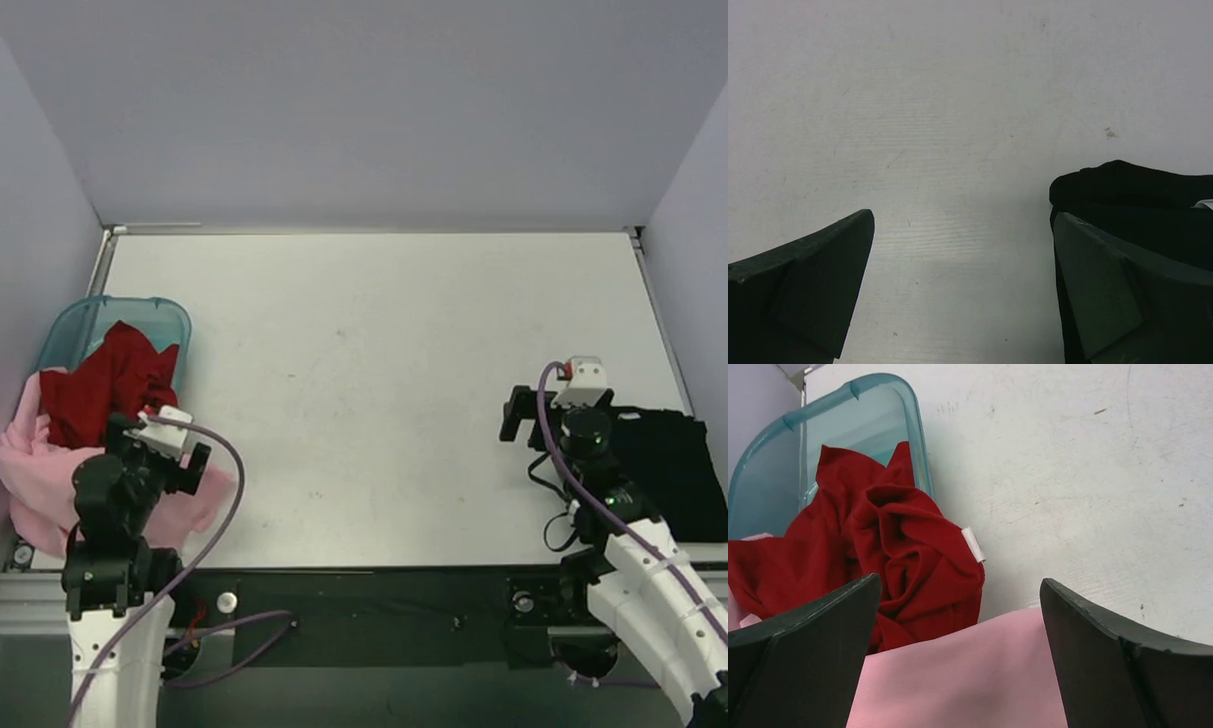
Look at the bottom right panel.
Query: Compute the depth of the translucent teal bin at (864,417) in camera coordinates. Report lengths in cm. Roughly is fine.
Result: 38 centimeters
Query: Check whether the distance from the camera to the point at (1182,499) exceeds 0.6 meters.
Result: nope
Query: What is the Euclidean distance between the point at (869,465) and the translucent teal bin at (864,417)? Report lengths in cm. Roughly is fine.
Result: 6 centimeters
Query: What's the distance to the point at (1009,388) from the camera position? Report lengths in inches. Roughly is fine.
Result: 14 inches
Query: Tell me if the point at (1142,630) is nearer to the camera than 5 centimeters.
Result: nope
